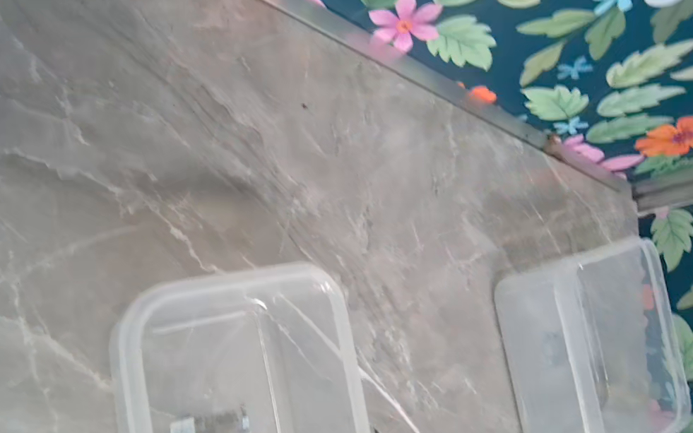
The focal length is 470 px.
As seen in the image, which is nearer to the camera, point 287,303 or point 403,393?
point 287,303

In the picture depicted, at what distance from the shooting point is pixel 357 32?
405mm

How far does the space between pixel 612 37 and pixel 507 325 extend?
0.25 meters

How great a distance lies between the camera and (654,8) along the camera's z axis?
1.389 feet

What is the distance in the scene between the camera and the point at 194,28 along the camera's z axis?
1.013ft

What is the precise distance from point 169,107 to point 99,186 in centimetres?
6.4

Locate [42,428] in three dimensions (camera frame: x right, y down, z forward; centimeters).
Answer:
(-14.6, 9.5, 20.5)

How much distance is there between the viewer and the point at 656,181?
0.69 metres

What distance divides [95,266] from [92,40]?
120 mm

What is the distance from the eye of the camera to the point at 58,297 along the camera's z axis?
0.22 metres

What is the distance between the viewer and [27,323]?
0.21 m

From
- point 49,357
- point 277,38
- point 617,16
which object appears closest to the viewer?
point 49,357

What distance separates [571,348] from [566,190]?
22.6cm

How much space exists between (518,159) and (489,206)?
0.246 feet

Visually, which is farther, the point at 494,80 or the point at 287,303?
the point at 494,80

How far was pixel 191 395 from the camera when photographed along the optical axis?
0.825 ft

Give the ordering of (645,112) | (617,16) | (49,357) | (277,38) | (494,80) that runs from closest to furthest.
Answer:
(49,357), (277,38), (617,16), (494,80), (645,112)

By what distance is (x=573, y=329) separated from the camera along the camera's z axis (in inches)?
14.99

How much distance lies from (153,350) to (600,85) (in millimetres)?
477

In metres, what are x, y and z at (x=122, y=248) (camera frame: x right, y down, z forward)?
(-0.123, 0.017, 0.249)

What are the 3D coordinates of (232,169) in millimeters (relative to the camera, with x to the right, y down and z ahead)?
(-75, -27, 302)

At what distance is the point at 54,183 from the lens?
235 millimetres

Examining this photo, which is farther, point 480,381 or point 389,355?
point 480,381
